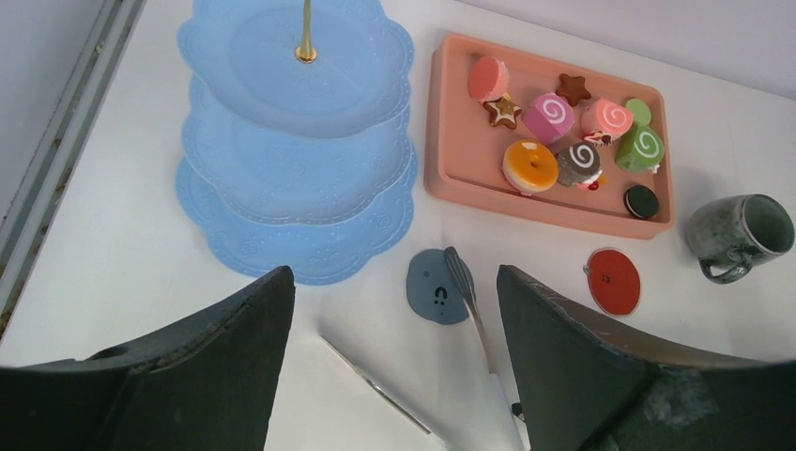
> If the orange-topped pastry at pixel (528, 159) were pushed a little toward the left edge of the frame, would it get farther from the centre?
no
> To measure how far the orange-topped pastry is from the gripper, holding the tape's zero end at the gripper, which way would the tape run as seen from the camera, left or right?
right
